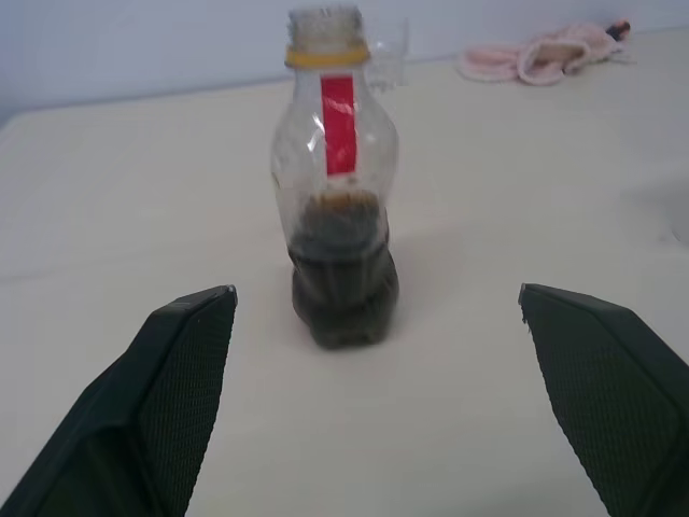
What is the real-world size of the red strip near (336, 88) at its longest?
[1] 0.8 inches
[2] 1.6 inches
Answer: [2]
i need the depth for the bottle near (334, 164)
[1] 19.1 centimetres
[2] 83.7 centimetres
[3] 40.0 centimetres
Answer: [1]
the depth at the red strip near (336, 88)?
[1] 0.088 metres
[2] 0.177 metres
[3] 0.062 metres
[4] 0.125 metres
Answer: [2]
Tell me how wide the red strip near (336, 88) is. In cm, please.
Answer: 1.3 centimetres
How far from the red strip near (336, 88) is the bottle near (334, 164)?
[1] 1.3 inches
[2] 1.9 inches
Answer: [1]
